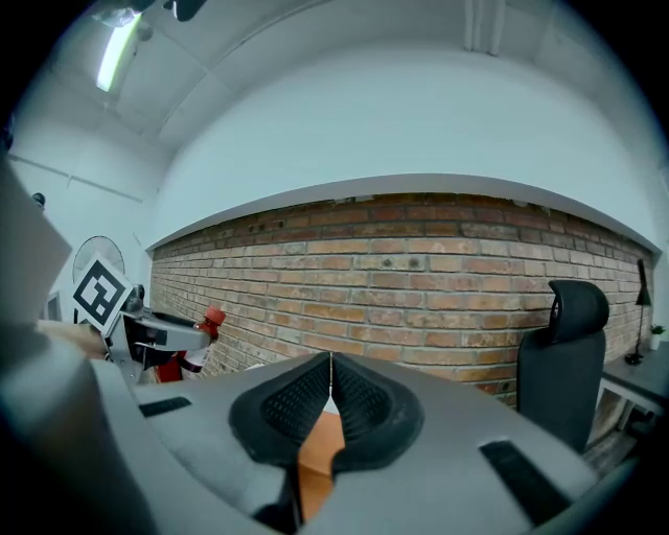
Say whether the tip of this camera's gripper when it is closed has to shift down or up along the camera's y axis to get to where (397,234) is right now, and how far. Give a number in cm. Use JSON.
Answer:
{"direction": "up", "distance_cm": 16.4}

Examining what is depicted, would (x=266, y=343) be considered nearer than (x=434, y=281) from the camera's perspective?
No

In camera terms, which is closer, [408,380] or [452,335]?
[408,380]

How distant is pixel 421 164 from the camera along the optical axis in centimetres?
33.7

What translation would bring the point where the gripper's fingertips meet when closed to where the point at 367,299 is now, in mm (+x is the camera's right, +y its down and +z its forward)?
(109, 44, 385)

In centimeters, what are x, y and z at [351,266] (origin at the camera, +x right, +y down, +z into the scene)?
(5.5, -0.7, 52.2)

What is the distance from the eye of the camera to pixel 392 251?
0.48m

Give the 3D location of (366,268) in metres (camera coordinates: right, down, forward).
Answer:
(0.101, -0.003, 0.506)

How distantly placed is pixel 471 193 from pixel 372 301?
467 mm

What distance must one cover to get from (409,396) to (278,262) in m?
0.64

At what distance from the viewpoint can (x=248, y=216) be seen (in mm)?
727

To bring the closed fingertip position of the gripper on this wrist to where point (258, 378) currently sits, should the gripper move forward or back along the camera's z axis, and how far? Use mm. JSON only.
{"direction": "back", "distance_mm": 42}

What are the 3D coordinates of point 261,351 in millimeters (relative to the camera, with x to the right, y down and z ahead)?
(-316, 356, 600)

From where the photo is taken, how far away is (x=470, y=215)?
40.4cm

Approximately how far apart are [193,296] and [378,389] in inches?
49.21

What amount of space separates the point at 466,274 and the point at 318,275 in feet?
1.59

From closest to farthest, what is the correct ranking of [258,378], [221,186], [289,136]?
[258,378] < [289,136] < [221,186]

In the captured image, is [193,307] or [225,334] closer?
[225,334]

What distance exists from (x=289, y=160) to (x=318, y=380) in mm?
618

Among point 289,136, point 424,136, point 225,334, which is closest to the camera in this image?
point 424,136

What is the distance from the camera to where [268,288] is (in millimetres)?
625

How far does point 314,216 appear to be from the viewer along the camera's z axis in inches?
23.41

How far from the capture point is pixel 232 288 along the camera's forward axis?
70.2 cm

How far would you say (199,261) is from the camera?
33.81 inches

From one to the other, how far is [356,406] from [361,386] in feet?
0.05

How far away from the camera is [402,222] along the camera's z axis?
1.579 ft

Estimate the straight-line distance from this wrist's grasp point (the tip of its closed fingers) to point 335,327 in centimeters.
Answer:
43.3
